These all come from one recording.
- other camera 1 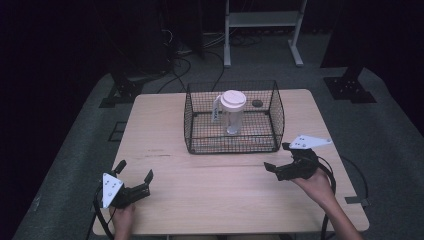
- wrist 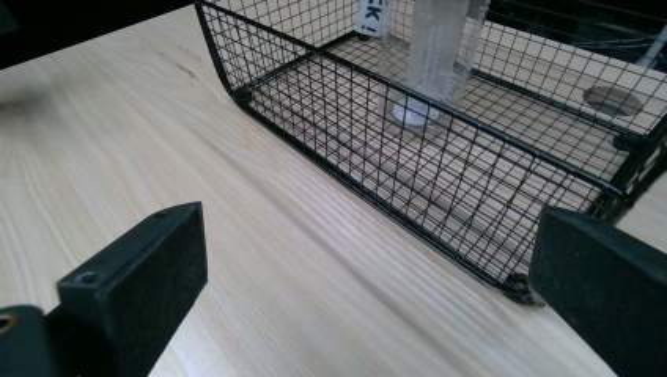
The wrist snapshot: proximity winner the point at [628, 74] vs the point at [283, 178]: the point at [283, 178]
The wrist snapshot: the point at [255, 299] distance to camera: 0.215 m
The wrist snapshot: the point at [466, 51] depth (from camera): 0.237 m
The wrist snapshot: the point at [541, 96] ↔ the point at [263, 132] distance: 0.270 m
